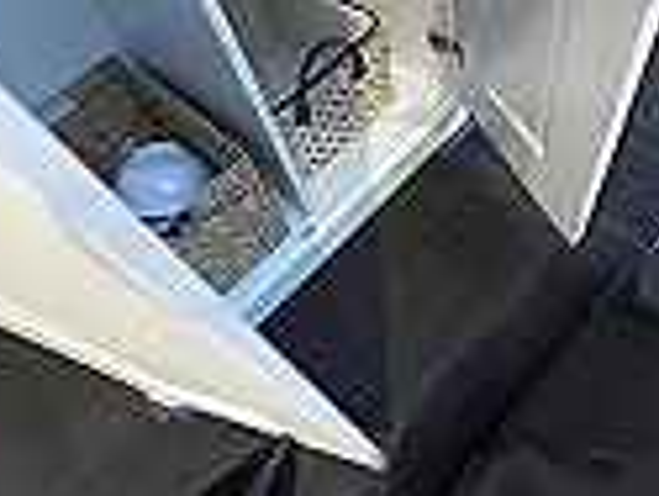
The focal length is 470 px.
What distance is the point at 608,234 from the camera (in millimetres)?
785

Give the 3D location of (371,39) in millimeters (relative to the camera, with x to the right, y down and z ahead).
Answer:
(74, -359, 823)

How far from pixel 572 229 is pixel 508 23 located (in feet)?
1.011

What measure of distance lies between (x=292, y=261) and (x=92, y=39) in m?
0.552

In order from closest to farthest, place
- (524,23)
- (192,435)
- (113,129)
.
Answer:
(524,23) < (192,435) < (113,129)

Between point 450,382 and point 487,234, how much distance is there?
0.913ft

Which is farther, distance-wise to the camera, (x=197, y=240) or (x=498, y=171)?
(x=498, y=171)

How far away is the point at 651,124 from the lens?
87.7 centimetres

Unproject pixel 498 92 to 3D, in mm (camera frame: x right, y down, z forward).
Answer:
(276, -254, 766)

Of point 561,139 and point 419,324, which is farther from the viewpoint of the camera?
point 419,324

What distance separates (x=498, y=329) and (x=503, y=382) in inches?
3.36

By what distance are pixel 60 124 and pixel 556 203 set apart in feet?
2.847

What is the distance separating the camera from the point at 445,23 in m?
0.825

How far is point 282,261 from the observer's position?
80.9 centimetres

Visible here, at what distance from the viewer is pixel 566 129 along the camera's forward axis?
1.990 feet

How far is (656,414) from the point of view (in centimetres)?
43.1

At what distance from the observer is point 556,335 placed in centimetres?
71.9

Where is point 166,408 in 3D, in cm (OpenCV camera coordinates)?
(-26.9, 26.6, 78.7)

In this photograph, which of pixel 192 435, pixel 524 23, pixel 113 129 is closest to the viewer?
pixel 524 23

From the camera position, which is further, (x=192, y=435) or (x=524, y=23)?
(x=192, y=435)

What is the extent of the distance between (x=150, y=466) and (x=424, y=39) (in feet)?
2.896

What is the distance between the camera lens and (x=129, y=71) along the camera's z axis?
851 mm

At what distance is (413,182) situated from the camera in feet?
3.059
